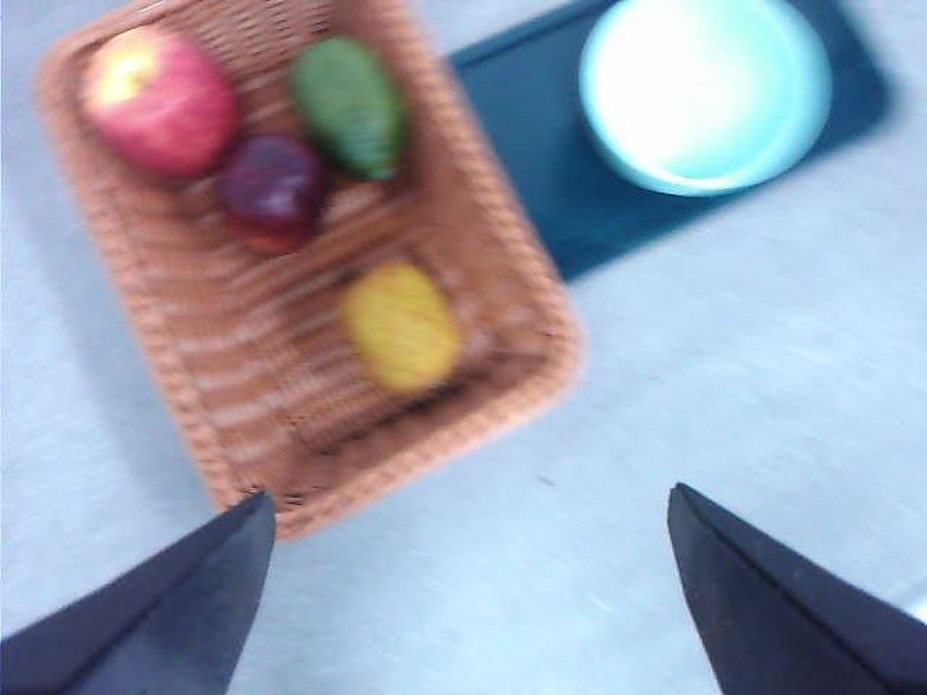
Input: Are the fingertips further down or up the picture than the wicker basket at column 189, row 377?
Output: down
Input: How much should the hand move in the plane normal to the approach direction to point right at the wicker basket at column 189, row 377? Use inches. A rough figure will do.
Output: left: 6, down: 2
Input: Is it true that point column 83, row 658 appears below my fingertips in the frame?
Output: yes
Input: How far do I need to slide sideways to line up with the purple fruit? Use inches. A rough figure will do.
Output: left: 4
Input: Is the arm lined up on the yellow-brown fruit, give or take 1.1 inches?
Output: no
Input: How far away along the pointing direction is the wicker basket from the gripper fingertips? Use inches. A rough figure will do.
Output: 8
